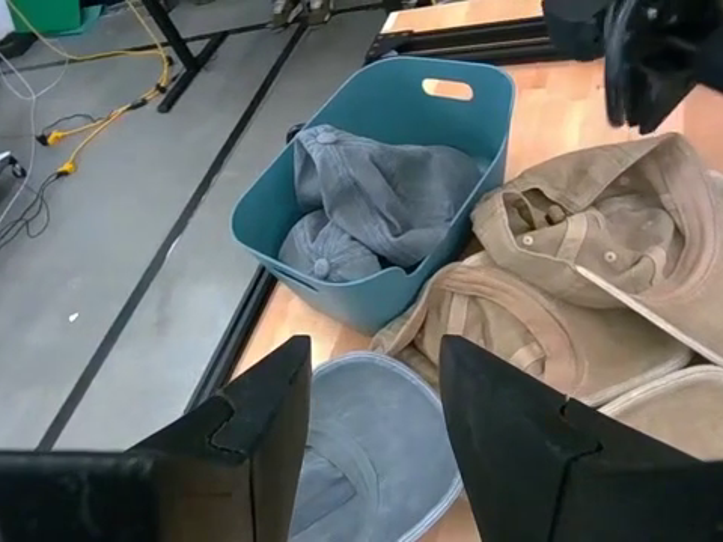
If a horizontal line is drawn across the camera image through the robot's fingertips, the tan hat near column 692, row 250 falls above it.
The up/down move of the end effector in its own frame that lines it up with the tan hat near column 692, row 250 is 2.3 in down.
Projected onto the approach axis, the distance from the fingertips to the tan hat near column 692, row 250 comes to 10.8 in.
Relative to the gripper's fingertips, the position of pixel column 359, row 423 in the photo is lower.
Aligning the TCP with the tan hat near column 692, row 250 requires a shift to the right.
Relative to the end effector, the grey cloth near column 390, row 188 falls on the right.
